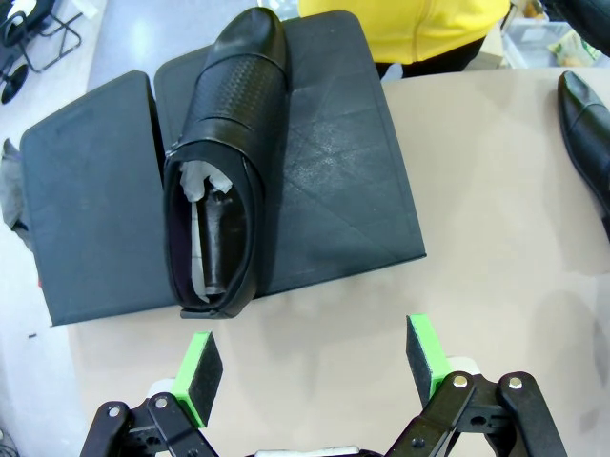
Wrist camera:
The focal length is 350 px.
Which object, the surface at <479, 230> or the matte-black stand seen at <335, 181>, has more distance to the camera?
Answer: the surface at <479, 230>
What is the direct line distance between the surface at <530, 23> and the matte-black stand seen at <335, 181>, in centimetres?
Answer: 173 centimetres
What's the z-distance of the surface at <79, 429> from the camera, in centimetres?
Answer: 130 centimetres
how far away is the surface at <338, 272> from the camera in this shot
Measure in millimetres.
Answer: 307 millimetres
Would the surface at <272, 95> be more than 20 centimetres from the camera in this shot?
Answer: yep
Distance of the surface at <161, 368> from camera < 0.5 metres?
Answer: yep
